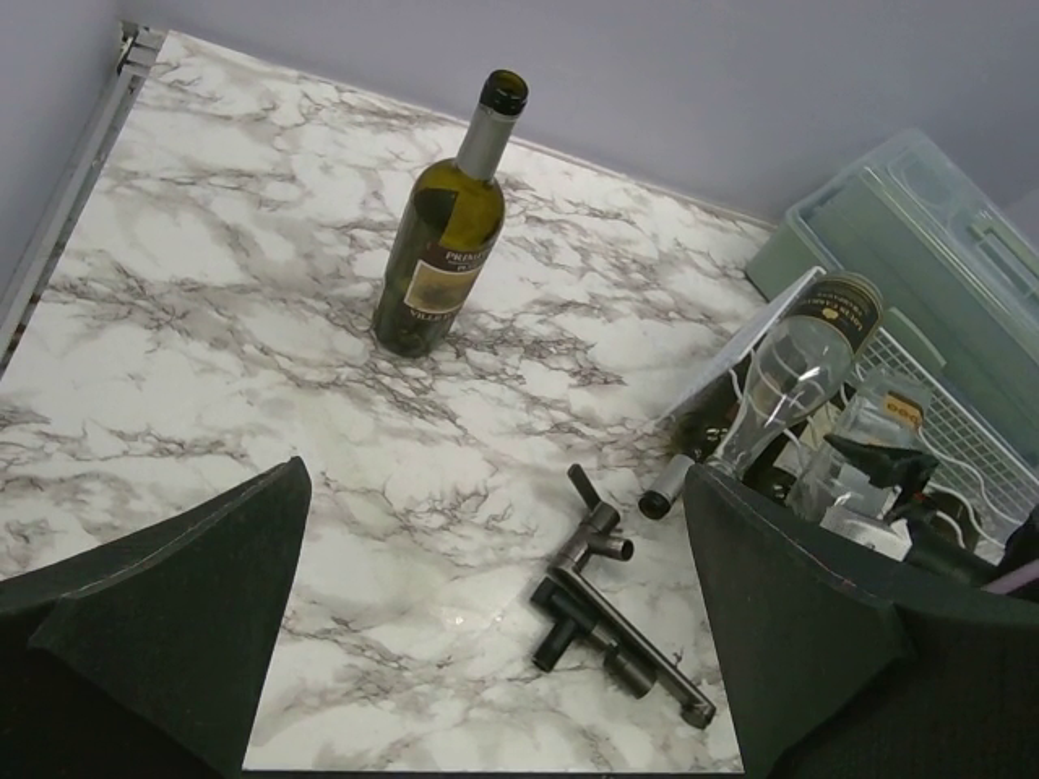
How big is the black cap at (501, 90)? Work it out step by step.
Physical size ≈ 2.7 cm
Edges: (485, 82), (524, 102)
Size in the image = √((524 − 485)² + (102 − 82)²) = 44 px
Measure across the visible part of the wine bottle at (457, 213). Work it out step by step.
Physical size ≈ 7.1 cm
Edges: (409, 196), (499, 229)
Size in the image = √((499 − 409)² + (229 − 196)²) = 96 px
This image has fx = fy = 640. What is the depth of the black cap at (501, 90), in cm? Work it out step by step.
Distance from the camera = focal length × physical size ÷ size in the image = 640 × 2.7 ÷ 44 = 39.3 cm
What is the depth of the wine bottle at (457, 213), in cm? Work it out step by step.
Distance from the camera = focal length × physical size ÷ size in the image = 640 × 7.1 ÷ 96 = 47.3 cm
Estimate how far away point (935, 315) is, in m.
0.728
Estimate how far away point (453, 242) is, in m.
0.479
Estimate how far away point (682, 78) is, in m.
0.765
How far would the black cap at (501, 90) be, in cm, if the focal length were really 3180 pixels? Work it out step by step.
Distance from the camera = focal length × physical size ÷ size in the image = 3180 × 2.7 ÷ 44 = 195.1 cm
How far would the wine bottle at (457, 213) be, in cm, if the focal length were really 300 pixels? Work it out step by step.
Distance from the camera = focal length × physical size ÷ size in the image = 300 × 7.1 ÷ 96 = 22.2 cm
